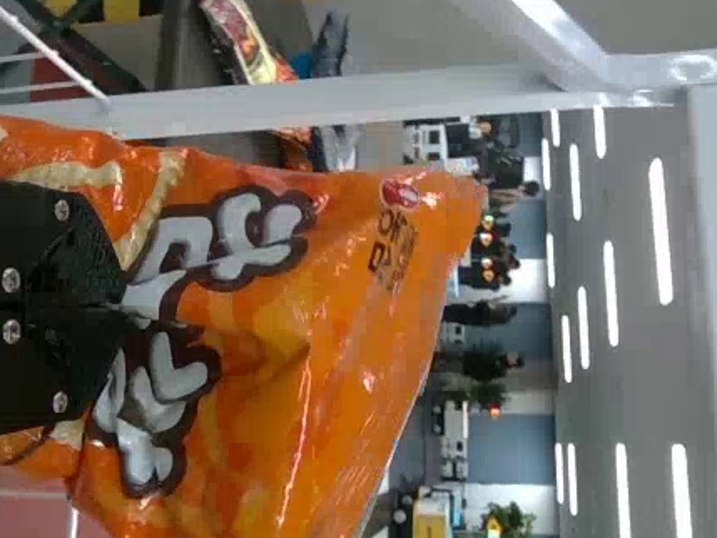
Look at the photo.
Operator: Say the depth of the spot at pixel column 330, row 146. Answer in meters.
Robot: 1.455
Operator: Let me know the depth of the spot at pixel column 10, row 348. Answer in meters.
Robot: 0.129
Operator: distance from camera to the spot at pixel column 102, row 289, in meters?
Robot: 0.151
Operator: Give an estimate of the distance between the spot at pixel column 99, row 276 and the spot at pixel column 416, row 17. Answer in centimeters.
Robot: 180.4
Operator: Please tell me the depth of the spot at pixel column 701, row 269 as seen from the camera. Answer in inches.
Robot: 9.3
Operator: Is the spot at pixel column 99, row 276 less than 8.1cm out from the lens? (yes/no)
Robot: no
